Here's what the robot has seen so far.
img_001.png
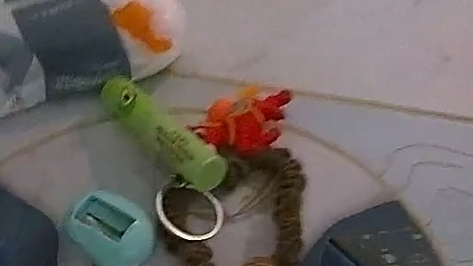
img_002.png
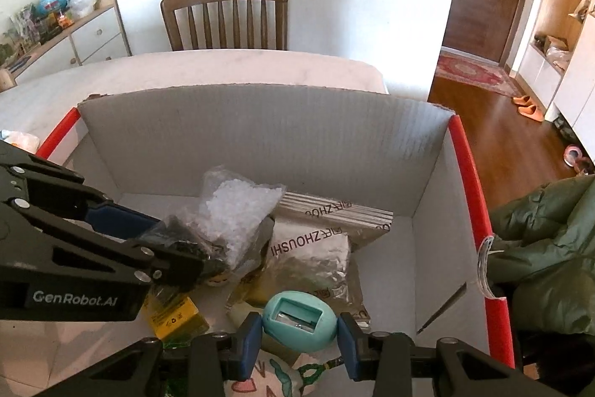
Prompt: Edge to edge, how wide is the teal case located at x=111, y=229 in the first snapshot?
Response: about 3.8 cm

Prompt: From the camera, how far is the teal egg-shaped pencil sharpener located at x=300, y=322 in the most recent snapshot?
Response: about 14.3 cm

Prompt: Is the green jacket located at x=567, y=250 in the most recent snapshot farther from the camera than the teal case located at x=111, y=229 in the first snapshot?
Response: yes

